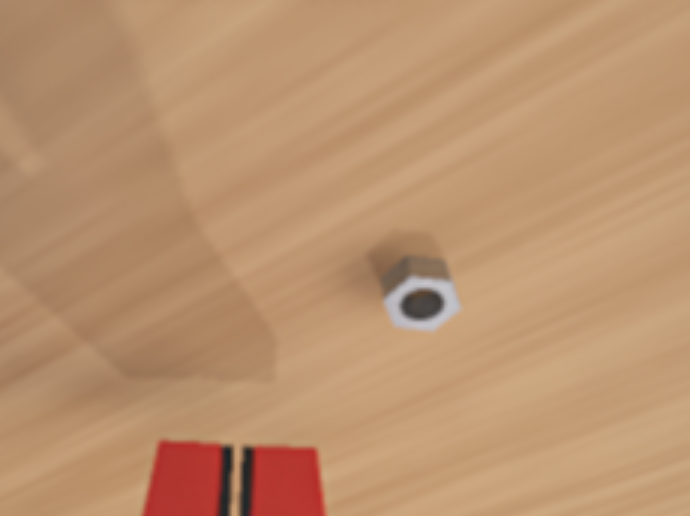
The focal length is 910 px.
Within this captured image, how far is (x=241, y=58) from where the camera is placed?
0.109 m

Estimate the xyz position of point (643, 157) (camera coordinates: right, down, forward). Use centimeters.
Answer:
(3.8, -1.3, 12.3)

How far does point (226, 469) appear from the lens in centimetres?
13.3

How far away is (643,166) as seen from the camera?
0.124 meters

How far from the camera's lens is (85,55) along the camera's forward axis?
107 millimetres

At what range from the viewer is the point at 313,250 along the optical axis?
129 millimetres

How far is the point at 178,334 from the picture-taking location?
13.9 centimetres

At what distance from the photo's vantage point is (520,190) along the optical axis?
0.410 feet

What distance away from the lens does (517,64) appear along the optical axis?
11.3cm
